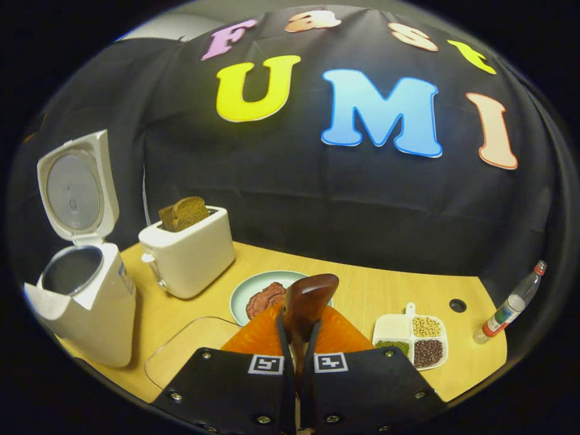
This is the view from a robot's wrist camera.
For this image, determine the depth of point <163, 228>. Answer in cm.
34.0 centimeters
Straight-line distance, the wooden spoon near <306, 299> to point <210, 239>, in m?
0.329 meters
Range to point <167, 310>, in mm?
305 millimeters
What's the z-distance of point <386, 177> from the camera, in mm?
442 millimeters
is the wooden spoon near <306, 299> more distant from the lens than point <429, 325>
no
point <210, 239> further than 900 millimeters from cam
no
